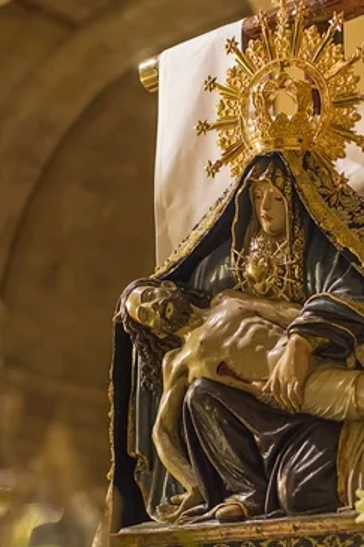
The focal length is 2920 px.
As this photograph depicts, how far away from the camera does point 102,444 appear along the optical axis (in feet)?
49.3

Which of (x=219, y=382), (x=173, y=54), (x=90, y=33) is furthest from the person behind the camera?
(x=90, y=33)

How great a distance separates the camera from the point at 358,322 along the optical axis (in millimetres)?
5202

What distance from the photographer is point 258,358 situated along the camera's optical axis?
5.37 meters

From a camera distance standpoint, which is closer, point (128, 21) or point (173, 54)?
point (173, 54)

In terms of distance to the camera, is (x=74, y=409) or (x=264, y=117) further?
(x=74, y=409)

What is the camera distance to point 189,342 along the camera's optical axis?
5524 millimetres

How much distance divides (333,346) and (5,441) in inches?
85.4

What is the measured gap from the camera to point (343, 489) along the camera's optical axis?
5035 mm

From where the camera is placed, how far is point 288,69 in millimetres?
6021

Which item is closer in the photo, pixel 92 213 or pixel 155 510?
pixel 155 510

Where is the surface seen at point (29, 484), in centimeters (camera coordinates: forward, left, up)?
(240, 13, -17)

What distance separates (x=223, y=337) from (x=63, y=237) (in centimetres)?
944

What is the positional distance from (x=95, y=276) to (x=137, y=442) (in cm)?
938

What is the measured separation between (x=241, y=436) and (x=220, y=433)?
39mm

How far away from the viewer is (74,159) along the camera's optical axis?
14.6m

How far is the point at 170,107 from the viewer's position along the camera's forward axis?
22.3 ft

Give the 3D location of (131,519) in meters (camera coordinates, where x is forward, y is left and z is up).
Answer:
(5.78, 0.10, -0.49)

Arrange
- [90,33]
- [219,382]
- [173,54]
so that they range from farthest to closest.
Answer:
[90,33], [173,54], [219,382]

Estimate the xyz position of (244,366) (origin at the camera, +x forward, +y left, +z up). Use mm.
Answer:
(5379, -116, -171)

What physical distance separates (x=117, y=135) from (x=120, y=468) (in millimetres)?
9135

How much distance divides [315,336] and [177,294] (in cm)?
55

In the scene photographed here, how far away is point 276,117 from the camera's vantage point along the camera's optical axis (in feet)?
18.8
